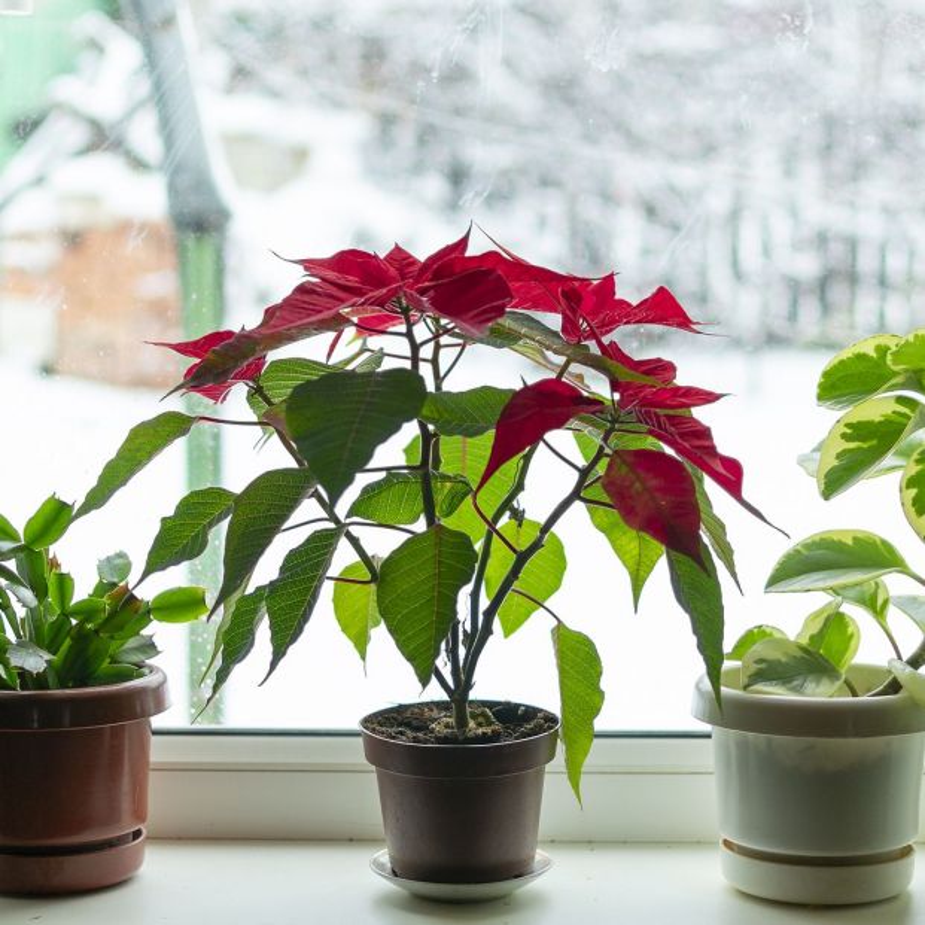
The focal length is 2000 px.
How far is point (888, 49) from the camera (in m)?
1.472
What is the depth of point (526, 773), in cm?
125.0
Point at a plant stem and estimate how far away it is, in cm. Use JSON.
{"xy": [517, 569], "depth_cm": 121.7}
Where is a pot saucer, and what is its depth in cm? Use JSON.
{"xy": [459, 888], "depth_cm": 124.7}
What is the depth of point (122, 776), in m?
1.298
